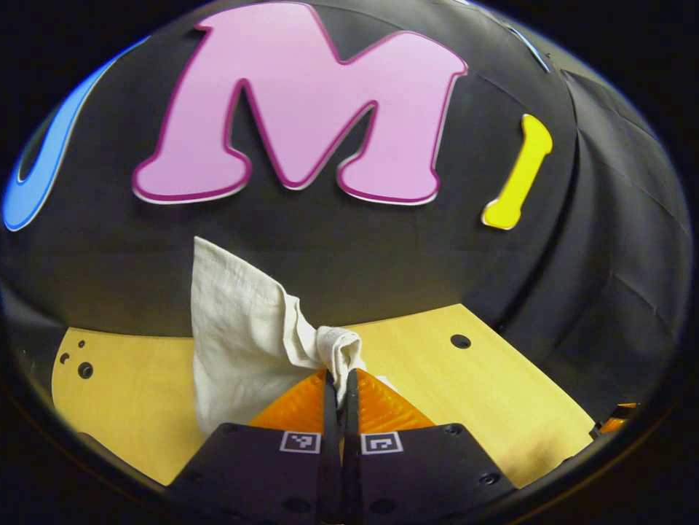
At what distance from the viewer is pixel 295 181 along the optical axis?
0.738ft

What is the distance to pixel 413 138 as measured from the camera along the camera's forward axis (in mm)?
237

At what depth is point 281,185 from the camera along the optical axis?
224 millimetres

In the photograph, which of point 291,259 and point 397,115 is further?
point 291,259

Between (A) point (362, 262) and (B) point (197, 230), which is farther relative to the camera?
(A) point (362, 262)

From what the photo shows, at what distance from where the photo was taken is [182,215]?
0.20 meters

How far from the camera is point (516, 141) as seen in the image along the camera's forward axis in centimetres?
28.6

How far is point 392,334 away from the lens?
18.45 inches

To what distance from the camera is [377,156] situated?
0.779ft

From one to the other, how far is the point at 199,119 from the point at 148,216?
128 mm

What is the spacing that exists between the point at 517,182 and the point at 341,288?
418 millimetres

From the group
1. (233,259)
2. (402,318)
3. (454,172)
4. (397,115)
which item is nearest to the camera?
(233,259)

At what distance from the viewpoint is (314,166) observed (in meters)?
0.22

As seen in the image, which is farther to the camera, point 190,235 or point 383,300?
point 383,300

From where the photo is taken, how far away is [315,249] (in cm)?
29.8

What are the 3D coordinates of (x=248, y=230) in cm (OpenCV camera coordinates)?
(-11.4, -4.2, 24.4)

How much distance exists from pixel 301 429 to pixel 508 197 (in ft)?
1.65

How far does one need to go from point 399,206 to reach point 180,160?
10.53 inches

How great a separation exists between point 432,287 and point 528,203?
333 millimetres

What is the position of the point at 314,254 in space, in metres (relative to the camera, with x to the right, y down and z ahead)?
(-0.045, -0.012, 0.303)

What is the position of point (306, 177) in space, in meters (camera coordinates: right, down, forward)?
(-0.045, -0.101, 0.227)

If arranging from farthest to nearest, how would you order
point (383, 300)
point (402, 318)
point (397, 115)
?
point (402, 318), point (383, 300), point (397, 115)

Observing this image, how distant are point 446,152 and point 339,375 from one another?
0.32 meters
